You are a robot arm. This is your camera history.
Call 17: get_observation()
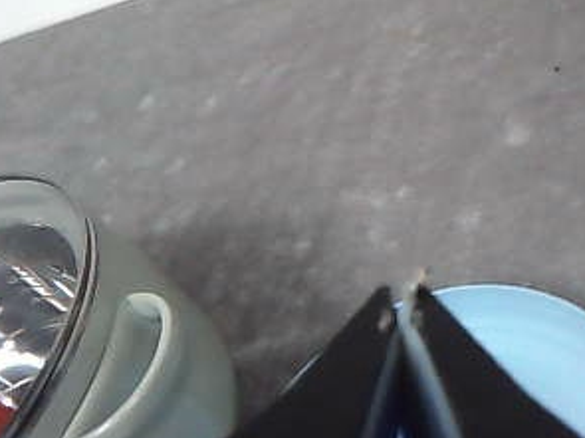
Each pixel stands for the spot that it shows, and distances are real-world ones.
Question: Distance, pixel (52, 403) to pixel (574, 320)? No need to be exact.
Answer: ~0.21 m.

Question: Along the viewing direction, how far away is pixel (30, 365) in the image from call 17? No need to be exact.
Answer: ~0.52 m.

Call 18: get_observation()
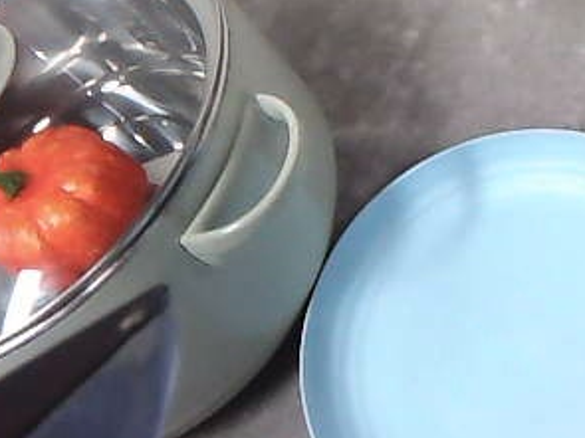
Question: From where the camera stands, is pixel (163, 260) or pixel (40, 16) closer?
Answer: Pixel (163, 260).

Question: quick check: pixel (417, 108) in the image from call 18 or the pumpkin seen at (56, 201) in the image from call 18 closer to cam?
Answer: The pumpkin seen at (56, 201) in the image from call 18.

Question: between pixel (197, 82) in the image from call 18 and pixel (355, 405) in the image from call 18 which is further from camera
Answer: Pixel (197, 82) in the image from call 18.

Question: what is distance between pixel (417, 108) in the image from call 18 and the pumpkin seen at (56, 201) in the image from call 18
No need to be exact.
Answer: ~0.19 m.

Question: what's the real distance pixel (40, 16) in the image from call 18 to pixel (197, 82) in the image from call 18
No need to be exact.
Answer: ~0.09 m.

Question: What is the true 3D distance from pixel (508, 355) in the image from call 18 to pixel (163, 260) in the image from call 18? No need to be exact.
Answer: ~0.16 m.

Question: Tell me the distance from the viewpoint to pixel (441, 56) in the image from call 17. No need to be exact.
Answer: ~0.60 m.

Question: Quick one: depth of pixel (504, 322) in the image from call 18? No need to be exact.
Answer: ~0.41 m.

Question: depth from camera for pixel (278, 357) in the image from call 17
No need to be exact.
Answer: ~0.49 m.

